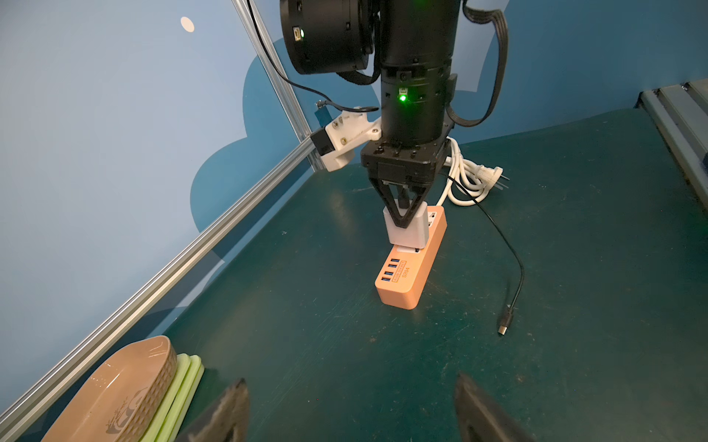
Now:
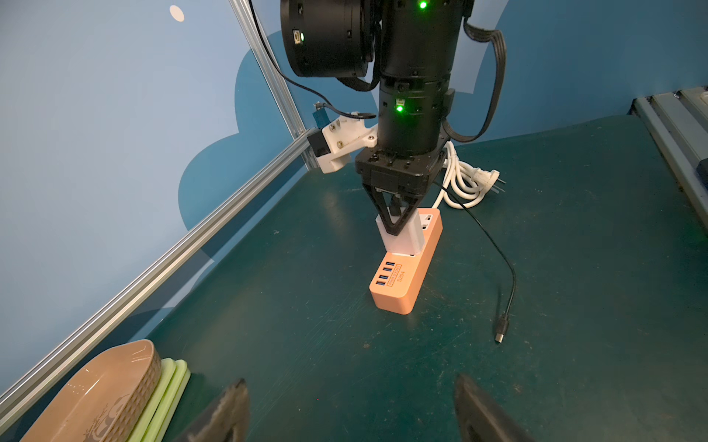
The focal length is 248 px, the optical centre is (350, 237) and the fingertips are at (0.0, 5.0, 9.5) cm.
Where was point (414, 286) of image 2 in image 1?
[419, 281]
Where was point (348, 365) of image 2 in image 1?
[355, 358]
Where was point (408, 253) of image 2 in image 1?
[414, 247]
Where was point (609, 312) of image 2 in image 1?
[612, 304]
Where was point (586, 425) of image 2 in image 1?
[587, 413]
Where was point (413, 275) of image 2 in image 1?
[418, 270]
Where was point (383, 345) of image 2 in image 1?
[389, 339]
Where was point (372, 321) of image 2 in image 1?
[378, 316]
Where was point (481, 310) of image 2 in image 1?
[485, 303]
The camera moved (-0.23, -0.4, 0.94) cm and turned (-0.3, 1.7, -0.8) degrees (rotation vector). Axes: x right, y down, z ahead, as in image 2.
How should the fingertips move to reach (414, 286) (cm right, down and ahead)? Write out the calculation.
Same point in image 1: (419, 281)
Lens distortion: small
Corrected for the turn = (419, 281) rotated by (0.3, -1.7, 0.8) degrees = (410, 280)
Disparity in y = 280 − 286 = -6 px, too small to triangulate
Depth ≈ 29.1 cm
Right of the camera ≈ 7.6 cm
Down from the camera ≈ 5.4 cm
From the fingertips = (right, down, depth) − fingertips = (7.6, 5.4, 29.1) − (0.0, 5.0, 9.5) = (7.6, 0.4, 19.6) cm
Between the fingers? no
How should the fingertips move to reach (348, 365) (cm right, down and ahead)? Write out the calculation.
Same point in image 1: (355, 358)
Lens distortion: small
Corrected for the turn = (355, 358) rotated by (0.3, -1.7, 0.8) degrees = (346, 356)
Disparity in y = 356 − 365 = -9 px, too small to triangulate
Depth ≈ 26.9 cm
Right of the camera ≈ -0.2 cm
Down from the camera ≈ 12.9 cm
From the fingertips = (right, down, depth) − fingertips = (-0.2, 12.9, 26.9) − (0.0, 5.0, 9.5) = (-0.2, 7.9, 17.4) cm
Between the fingers? no
